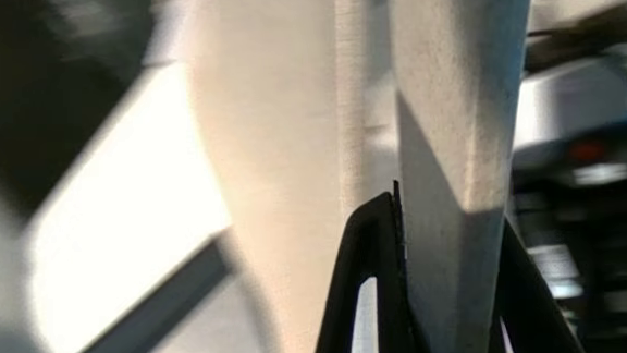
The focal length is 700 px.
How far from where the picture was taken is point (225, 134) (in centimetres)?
43.4

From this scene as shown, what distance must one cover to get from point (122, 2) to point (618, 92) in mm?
529

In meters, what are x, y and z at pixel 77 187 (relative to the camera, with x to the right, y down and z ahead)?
(-0.170, 0.010, 0.526)

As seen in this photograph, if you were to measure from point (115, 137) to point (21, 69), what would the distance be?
295mm

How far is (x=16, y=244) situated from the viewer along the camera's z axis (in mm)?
610

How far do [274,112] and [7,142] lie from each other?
37.1 centimetres

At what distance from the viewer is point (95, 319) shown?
0.593 meters

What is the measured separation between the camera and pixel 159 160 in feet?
1.545

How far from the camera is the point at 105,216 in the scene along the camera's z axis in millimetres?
524

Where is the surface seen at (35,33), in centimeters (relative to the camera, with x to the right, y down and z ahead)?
(-28.0, -14.3, 74.8)

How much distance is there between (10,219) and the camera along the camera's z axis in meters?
0.630

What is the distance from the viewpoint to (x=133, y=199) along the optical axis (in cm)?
50.1

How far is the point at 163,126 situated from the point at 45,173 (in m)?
0.269

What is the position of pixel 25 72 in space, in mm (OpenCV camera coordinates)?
(-281, -100, 722)

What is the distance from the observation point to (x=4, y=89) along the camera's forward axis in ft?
2.298

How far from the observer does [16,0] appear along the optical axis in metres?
0.751
